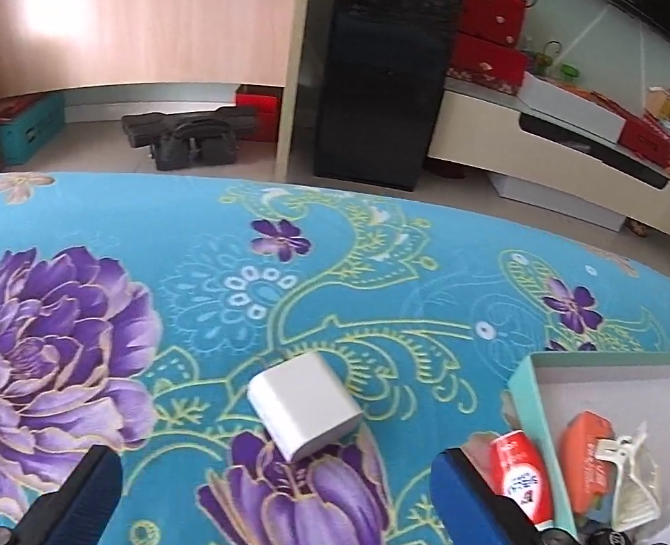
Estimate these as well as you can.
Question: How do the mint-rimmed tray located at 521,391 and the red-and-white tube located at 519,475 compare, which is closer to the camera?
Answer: the red-and-white tube

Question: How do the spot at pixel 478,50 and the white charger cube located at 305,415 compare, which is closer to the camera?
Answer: the white charger cube located at 305,415

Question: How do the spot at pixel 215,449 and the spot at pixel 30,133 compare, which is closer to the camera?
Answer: the spot at pixel 215,449

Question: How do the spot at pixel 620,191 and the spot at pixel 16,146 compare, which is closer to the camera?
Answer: the spot at pixel 16,146

